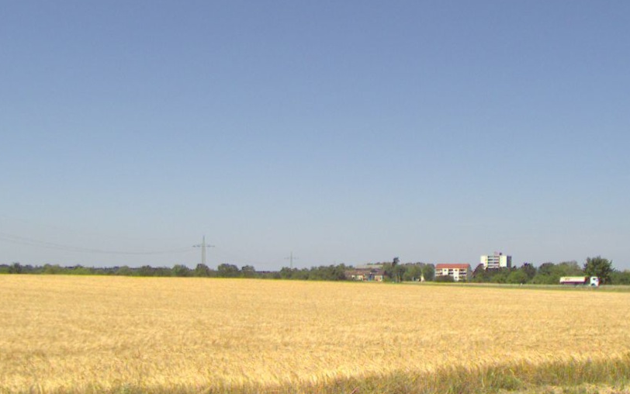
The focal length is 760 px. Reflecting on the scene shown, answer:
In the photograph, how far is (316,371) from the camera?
41.6ft

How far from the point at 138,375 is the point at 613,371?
403 inches

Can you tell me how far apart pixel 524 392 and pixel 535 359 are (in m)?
2.36

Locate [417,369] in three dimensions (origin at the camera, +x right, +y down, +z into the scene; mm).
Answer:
(1892, 3084, 14004)

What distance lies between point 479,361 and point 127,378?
6.96m

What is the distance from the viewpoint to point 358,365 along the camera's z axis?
13.2 m

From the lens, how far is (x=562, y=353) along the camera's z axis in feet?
51.4

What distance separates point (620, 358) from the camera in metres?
17.0

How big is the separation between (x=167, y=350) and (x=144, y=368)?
2.32 m

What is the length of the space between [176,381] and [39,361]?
259 centimetres

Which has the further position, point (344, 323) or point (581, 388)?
point (344, 323)

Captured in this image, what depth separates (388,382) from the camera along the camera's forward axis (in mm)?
13082

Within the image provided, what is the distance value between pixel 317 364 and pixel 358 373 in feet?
2.63

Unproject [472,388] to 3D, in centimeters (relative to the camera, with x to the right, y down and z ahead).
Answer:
(288, 337, 1376)

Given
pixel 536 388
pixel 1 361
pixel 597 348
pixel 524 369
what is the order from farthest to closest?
pixel 597 348 → pixel 524 369 → pixel 536 388 → pixel 1 361

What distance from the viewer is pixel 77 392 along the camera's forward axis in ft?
35.0

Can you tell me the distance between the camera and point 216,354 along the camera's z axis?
45.9 ft

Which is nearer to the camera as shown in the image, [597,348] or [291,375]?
[291,375]

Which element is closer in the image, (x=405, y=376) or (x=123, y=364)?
(x=123, y=364)

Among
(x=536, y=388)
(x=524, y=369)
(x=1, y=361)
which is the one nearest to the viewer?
(x=1, y=361)

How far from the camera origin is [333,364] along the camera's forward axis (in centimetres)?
1290

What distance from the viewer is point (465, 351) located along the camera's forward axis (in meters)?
14.5

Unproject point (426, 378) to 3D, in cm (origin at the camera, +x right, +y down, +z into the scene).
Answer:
(207, 323, 1397)
